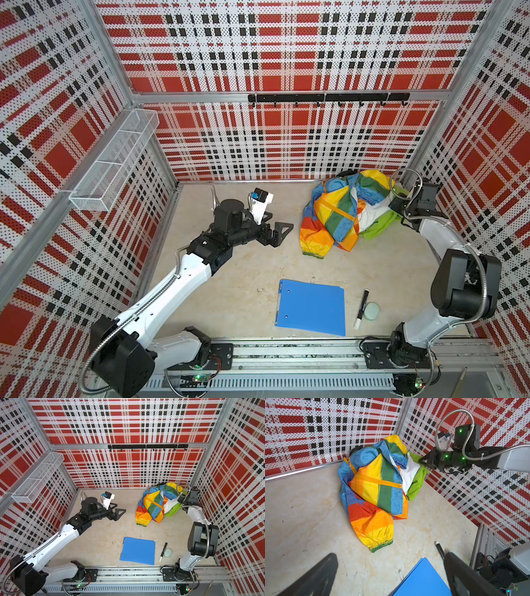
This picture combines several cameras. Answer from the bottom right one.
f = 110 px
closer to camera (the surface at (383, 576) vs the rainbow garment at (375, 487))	the surface at (383, 576)
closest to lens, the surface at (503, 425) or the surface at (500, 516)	the surface at (503, 425)
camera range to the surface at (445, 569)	9.9 cm
